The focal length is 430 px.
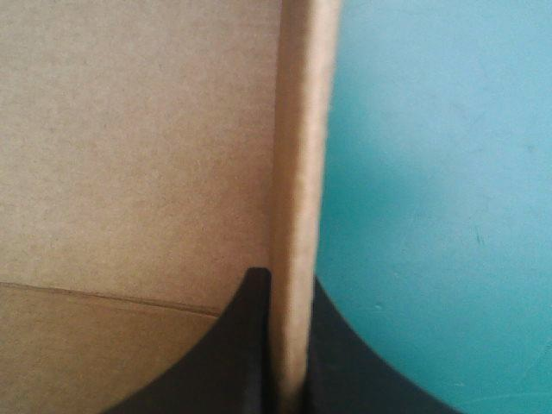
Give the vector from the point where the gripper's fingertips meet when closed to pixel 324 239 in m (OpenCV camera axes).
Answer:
(0.018, -0.011, 0.047)

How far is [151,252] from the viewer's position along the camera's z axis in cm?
16.8

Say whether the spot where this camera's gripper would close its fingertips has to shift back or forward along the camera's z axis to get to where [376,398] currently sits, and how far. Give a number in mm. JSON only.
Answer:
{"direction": "back", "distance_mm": 59}

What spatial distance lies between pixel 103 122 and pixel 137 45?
0.032 metres

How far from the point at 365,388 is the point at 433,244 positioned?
0.110 metres

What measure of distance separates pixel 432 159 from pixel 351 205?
0.034m

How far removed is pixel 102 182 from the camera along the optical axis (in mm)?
166

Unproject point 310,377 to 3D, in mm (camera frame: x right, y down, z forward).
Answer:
(6, 31, 71)

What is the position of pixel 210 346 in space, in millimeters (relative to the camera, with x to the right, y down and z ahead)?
(-12, 30, 79)

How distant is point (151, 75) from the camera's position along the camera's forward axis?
0.157m

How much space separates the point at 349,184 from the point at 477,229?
0.166 ft

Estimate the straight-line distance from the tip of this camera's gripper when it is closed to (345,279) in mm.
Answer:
57

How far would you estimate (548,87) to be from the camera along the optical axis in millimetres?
147

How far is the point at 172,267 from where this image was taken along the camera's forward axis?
169 mm

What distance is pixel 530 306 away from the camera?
6.53 inches

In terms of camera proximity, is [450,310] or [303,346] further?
[450,310]

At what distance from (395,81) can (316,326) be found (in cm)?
9.9

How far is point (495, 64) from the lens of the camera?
0.484 ft

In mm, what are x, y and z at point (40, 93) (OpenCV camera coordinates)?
(-88, -35, 162)

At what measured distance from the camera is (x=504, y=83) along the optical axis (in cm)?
14.9

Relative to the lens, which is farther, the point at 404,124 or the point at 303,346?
the point at 404,124

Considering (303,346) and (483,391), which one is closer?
(303,346)

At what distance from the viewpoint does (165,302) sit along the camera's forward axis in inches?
6.73

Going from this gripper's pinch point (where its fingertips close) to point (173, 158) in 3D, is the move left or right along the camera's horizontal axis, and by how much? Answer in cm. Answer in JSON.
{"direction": "left", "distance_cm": 4.0}
